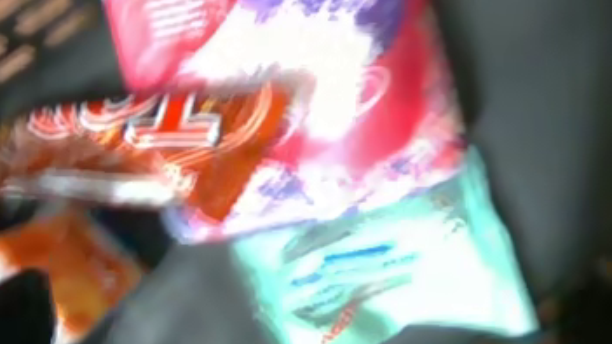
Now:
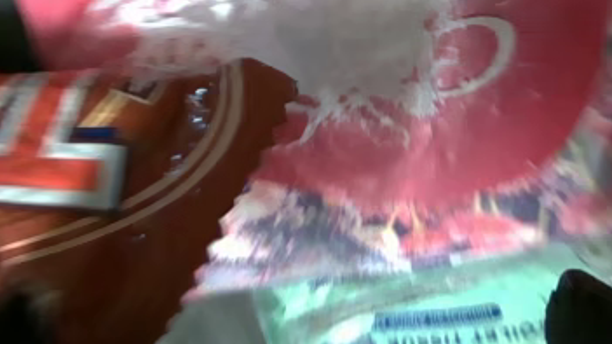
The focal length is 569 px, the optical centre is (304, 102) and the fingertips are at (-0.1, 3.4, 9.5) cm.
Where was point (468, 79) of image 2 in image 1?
[370, 97]
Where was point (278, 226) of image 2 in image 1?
[273, 186]
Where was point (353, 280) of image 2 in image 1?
[305, 230]
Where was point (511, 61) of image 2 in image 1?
[389, 88]
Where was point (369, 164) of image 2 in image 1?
[323, 146]
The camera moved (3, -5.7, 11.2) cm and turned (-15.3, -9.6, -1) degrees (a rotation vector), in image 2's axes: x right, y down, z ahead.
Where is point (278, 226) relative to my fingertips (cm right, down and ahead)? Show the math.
Match in image 1: (273, 186)
Lens distortion: small
Corrected for the turn = (273, 186) rotated by (15.3, 9.6, 1) degrees = (369, 33)
Disparity in y = 33 - 226 = -193 px
Pixels from centre = 33 - 102 = -69 px
Depth = (focal length * move down - pixels from centre * move ahead) / disparity = (569 * (-5.7) - (-69) * 11.2) / (-193) = (-3243.3 - (-772.8)) / (-193) = -2470.5 / (-193) = 12.8 cm
Right of the camera = (x - centre x) * depth / focal length = (278 - 304) * 12.8 / 569 = -0.6 cm
Down from the camera = (y - centre y) * depth / focal length = (226 - 102) * 12.8 / 569 = 2.8 cm
From the fingertips = (right, down, depth) - fingertips = (-0.6, 2.8, 12.8) - (-0.1, 3.4, 9.5) = (-0.5, -0.6, 3.3) cm
Would the fingertips close on that exact spot? no
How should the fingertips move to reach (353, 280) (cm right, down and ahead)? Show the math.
Match in image 1: (305, 230)
Lens distortion: small
Corrected for the turn = (305, 230) rotated by (15.3, 9.6, 1) degrees = (400, 77)
Disparity in y = 77 - 280 = -203 px
Pixels from centre = 77 - 102 = -25 px
Depth = (focal length * move down - pixels from centre * move ahead) / disparity = (569 * (-5.7) - (-25) * 11.2) / (-203) = (-3243.3 - (-280)) / (-203) = -2963.3 / (-203) = 14.6 cm
Right of the camera = (x - centre x) * depth / focal length = (353 - 304) * 14.6 / 569 = 1.3 cm
Down from the camera = (y - centre y) * depth / focal length = (280 - 102) * 14.6 / 569 = 4.6 cm
From the fingertips = (right, down, depth) - fingertips = (1.3, 4.6, 14.6) - (-0.1, 3.4, 9.5) = (1.4, 1.2, 5.1) cm
Would the fingertips close on that exact spot? no
